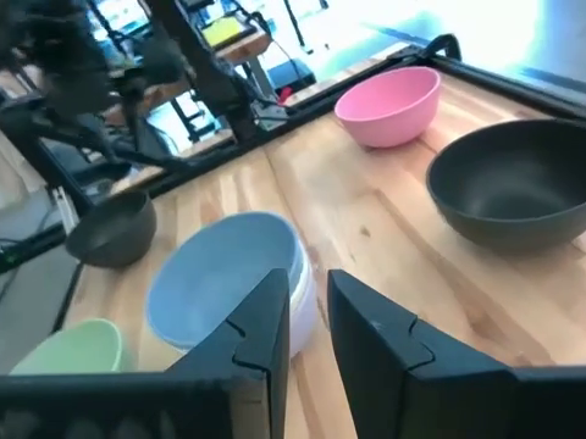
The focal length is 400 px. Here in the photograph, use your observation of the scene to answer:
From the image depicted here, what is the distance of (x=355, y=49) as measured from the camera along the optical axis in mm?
3337

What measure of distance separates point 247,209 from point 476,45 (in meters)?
2.73

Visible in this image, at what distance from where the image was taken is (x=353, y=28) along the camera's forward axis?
3756mm

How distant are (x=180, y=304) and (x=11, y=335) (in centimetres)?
233.9

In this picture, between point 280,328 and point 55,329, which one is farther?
point 55,329

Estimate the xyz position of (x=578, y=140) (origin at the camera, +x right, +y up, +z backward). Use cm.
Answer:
(25.8, 7.1, -36.5)

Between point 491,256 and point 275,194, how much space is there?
1.087 ft

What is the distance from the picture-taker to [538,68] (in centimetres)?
222.9

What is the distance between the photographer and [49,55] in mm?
357

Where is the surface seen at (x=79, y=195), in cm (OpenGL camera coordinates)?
(-41.4, 4.6, -75.2)

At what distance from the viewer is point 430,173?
1.279ft

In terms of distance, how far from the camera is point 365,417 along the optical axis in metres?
0.08

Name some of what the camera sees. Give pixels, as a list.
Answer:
- pale bowl (302, 304)

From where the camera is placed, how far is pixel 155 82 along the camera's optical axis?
413 millimetres

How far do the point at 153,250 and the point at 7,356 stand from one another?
1948 mm

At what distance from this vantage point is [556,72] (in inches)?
84.44

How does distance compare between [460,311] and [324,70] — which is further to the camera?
[324,70]
